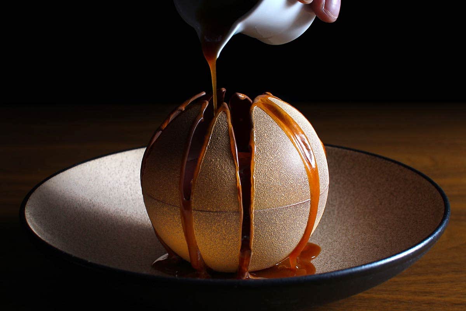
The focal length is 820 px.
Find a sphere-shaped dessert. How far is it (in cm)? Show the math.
Pixel: (234, 182)
Edges: (142, 191), (326, 170)
Apparent size = sqrt((326 - 142)^2 + (191 - 170)^2) = 185 px
Physical size ≈ 8.9 cm
Distance from the camera = focal length * physical size / apparent size = 820 * 8.9 / 185 = 39.4 cm
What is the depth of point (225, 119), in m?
0.40
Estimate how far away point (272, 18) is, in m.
0.39
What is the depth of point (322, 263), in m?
0.43
